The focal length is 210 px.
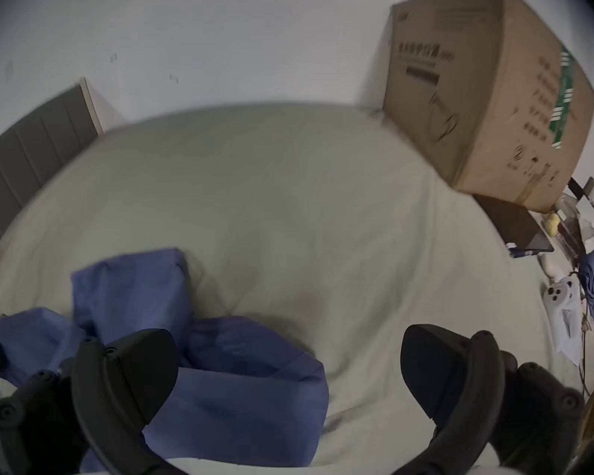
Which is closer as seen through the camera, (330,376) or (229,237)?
(330,376)

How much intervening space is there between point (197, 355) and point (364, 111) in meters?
0.891

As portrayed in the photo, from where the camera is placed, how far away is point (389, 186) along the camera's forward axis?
1.198ft

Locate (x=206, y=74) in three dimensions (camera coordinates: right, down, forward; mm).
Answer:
(-376, -691, 667)

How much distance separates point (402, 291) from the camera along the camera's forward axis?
8.94 inches

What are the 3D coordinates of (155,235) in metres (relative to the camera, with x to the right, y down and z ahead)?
(-0.214, -0.002, 0.275)

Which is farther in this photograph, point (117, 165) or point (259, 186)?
point (117, 165)

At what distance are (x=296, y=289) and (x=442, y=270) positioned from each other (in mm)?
200

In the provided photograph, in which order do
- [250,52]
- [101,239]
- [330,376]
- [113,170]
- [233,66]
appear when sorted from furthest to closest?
[233,66] > [250,52] > [113,170] > [101,239] > [330,376]

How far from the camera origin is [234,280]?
0.769 ft

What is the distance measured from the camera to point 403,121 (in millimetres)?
593

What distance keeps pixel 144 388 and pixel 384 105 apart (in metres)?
1.027

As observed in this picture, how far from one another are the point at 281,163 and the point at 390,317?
33.4cm

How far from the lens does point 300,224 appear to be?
0.295 m

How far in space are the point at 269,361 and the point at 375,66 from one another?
3.266 ft

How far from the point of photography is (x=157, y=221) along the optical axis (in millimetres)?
295

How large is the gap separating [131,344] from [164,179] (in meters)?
0.420

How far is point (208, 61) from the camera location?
62.5cm

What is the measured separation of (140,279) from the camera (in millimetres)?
223

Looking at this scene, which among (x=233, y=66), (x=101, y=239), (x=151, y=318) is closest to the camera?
(x=151, y=318)

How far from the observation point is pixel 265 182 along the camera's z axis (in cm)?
36.1

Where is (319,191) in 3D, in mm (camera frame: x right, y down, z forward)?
(38, -76, 345)

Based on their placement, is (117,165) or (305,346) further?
(117,165)
